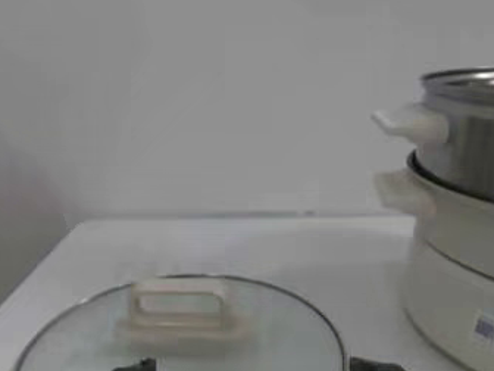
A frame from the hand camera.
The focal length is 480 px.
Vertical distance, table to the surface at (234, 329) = 1.2 inches
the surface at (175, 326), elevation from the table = 1.3 inches
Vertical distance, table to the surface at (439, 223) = 4.7 inches
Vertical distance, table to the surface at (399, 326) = 0.0 inches
